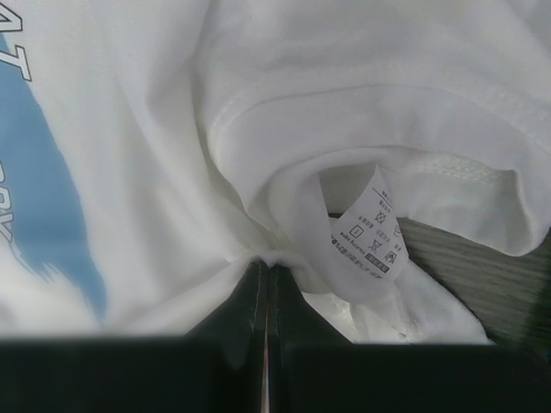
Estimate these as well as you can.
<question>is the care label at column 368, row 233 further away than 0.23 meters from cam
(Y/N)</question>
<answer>N</answer>
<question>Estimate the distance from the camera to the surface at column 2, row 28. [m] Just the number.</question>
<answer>0.132</answer>
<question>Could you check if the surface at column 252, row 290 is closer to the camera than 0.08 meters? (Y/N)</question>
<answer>N</answer>
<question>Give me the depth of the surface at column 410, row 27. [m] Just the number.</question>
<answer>0.114</answer>
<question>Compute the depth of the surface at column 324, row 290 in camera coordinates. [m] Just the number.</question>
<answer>0.150</answer>
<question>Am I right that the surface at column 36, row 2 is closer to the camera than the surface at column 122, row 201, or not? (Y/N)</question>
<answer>Y</answer>
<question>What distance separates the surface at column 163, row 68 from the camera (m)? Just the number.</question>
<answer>0.123</answer>
